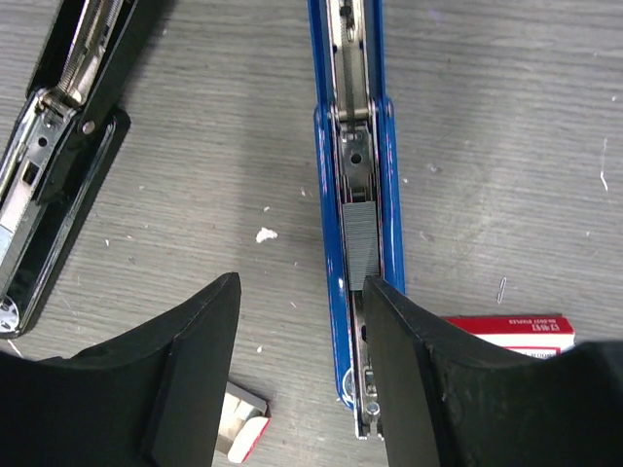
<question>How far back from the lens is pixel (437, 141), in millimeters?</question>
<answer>approx. 157mm</answer>
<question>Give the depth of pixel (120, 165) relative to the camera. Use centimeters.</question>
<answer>approx. 18.0cm</answer>
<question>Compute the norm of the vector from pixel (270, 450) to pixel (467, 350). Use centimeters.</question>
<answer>approx. 18.5cm</answer>
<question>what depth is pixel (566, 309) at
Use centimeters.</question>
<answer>approx. 17.0cm</answer>
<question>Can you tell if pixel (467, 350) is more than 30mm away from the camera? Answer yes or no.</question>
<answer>yes</answer>
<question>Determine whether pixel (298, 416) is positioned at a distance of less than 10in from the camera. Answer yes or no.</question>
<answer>yes</answer>
